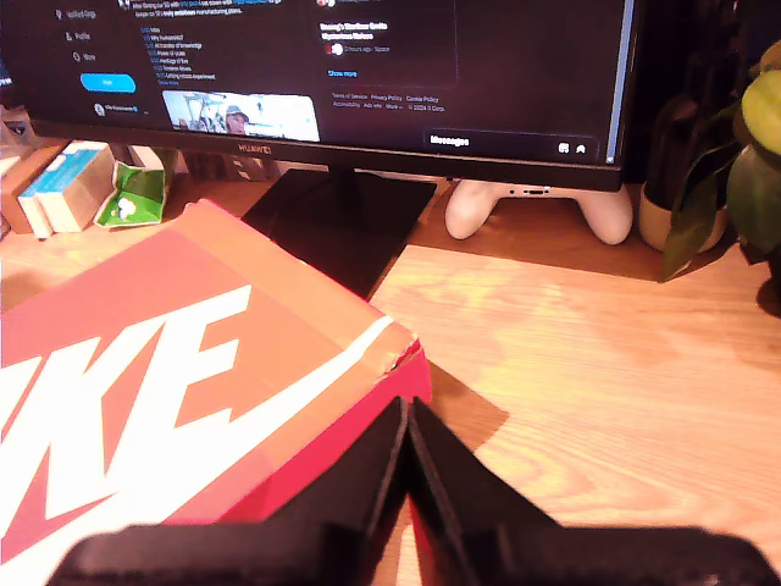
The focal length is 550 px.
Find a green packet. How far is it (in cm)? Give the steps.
Position in the image: (137, 202)
Endpoints: (114, 186), (166, 199)
Size in the image = √((166 − 114)² + (199 − 186)²) = 54 px
Physical size ≈ 6.4 cm
Depth = focal length × physical size / size in the image = 550 × 6.4 / 54 = 65.2 cm
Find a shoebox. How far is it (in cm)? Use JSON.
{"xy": [183, 385], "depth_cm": 27.7}
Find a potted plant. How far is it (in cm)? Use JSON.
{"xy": [747, 173], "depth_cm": 30.8}
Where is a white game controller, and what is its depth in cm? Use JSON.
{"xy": [605, 210], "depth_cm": 46.5}
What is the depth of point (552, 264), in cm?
47.1
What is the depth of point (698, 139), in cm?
39.8
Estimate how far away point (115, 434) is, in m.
0.260
